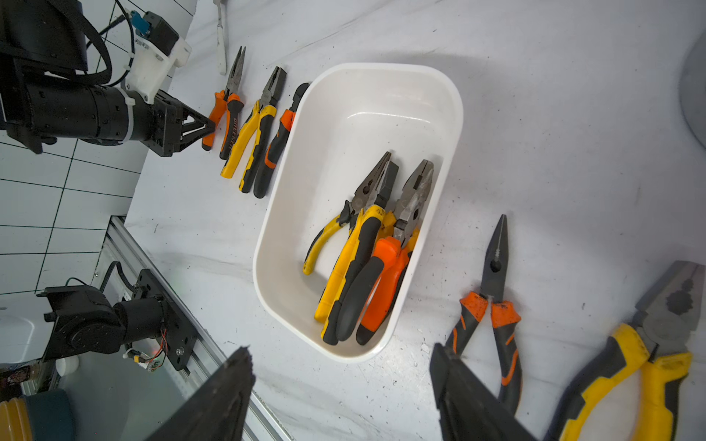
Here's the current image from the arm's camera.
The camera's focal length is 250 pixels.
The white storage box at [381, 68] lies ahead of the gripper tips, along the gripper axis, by 19.4 cm.
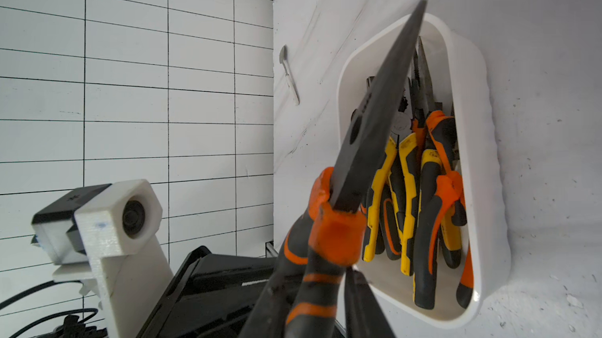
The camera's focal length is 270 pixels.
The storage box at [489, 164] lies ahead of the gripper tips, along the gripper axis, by 11.9 cm.
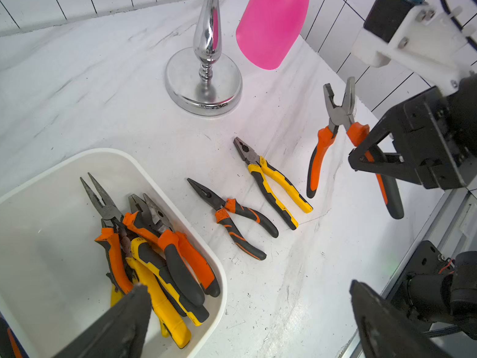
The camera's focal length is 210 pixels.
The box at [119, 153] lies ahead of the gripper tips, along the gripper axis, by 17.3 cm.
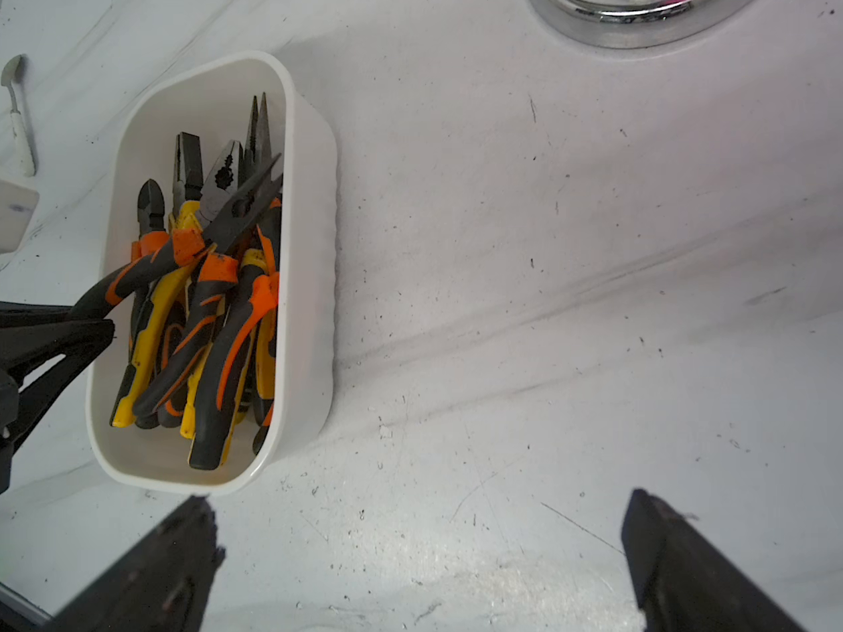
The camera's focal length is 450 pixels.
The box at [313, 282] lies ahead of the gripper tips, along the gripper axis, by 17.1 cm.
